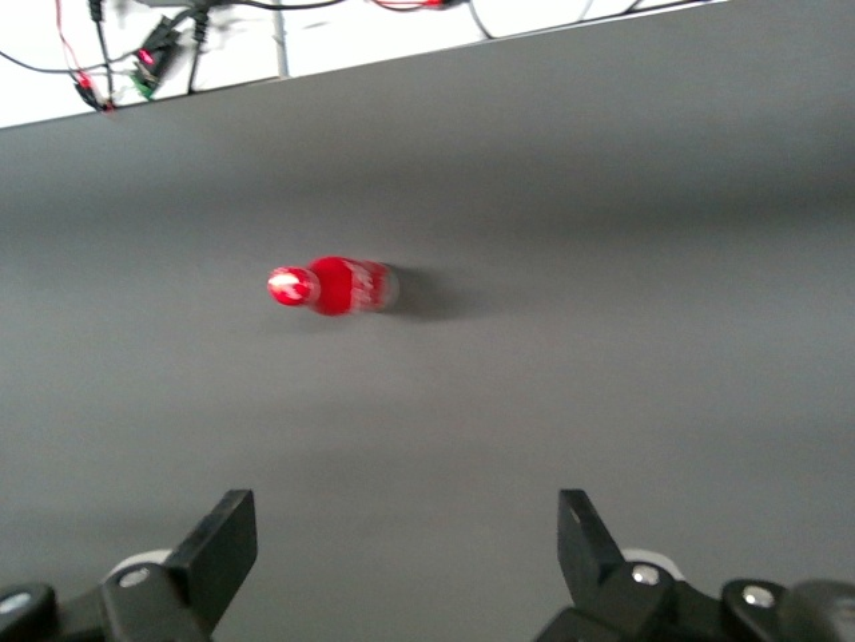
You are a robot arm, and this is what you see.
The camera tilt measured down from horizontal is 78 deg.
